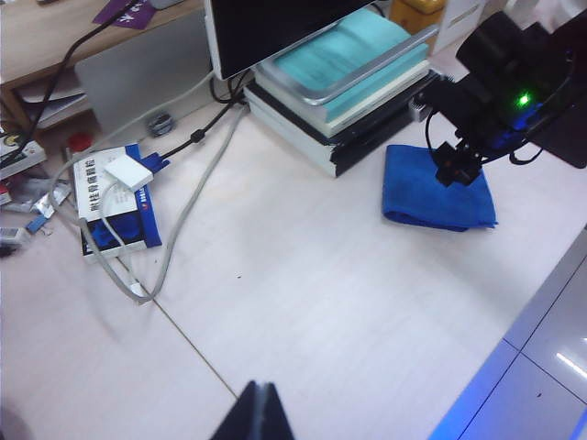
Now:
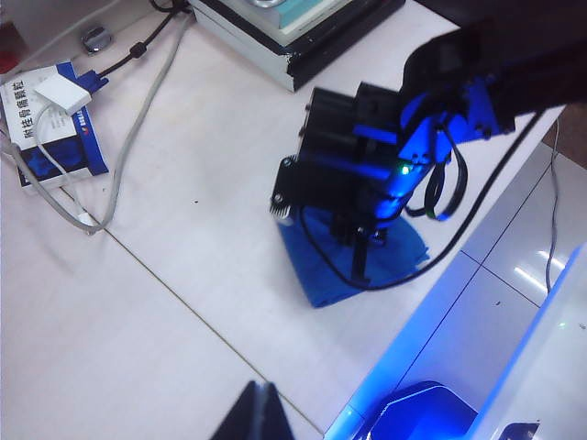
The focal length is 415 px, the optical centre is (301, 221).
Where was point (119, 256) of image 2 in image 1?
[164, 327]
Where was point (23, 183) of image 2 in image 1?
[84, 252]
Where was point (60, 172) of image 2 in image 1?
[118, 244]
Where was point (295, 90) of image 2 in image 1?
[337, 176]
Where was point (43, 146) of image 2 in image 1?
[106, 219]
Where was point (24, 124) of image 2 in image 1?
[91, 198]
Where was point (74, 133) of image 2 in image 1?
[135, 208]
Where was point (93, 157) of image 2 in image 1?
[149, 230]
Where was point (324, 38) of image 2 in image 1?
[366, 130]
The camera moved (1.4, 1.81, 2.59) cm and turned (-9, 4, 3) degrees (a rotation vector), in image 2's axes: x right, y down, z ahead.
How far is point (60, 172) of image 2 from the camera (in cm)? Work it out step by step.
Match in image 1: (118, 244)
Lens distortion: small
Without the rotation = (118, 244) rotated by (9, -4, -3) degrees = (82, 189)
Shift in x = 82 - 60 = 22 px
Pixels from centre = 82 - 301 = -219 px
Depth = (focal length * move right - pixels from centre * move ahead) / shift = (415 * 1.4 - (-219) * 2.59) / 22 = (581 - (-567.21)) / 22 = 1148.21 / 22 = 52.2 cm
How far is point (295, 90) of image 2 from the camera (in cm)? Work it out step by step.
Match in image 1: (337, 176)
Lens distortion: small
Without the rotation = (337, 176) rotated by (9, -4, -3) degrees = (304, 107)
Shift in y = 107 - 90 = 17 px
Pixels from centre = 107 - 221 = -114 px
Depth = (focal length * move down - pixels from centre * move ahead) / shift = (415 * 1.81 - (-114) * 2.59) / 17 = (751.15 - (-295.26)) / 17 = 1046.41 / 17 = 61.6 cm
